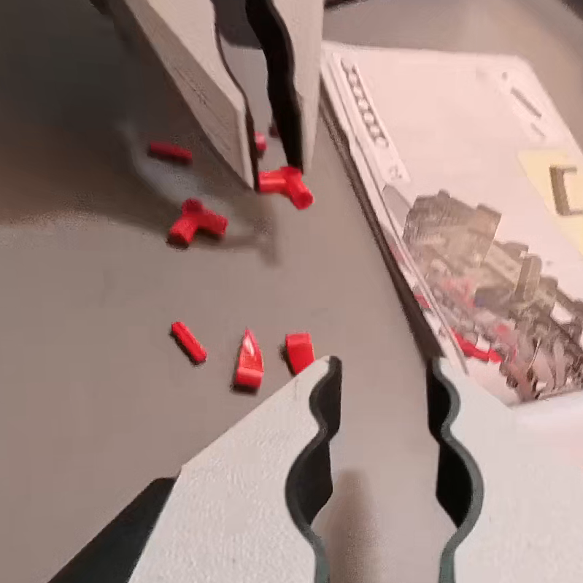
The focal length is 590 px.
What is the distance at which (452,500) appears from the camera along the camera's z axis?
0.097 meters

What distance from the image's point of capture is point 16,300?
0.202m

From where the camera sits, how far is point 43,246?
0.217 metres

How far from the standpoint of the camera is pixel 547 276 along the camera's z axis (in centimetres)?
23.3
